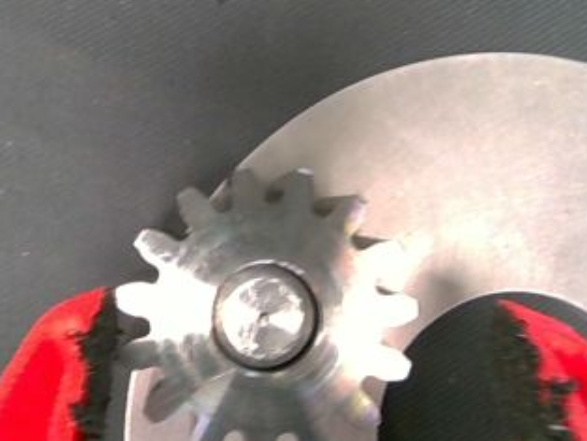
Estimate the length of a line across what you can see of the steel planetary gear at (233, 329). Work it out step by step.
Actual span ≈ 3.8 cm
Endpoints: (125, 362), (401, 280)
Span in pixels = √((401 - 125)² + (362 - 280)²) = 288 px
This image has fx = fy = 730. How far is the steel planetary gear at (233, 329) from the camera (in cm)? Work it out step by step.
Depth = focal length × actual span / span in pixels = 730 × 3.8 / 288 = 9.6 cm
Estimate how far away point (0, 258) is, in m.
0.12
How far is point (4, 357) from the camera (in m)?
0.12
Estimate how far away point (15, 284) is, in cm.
12.5
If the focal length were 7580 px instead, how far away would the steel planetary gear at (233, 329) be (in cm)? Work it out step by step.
Depth = focal length × actual span / span in pixels = 7580 × 3.8 / 288 = 100.0 cm
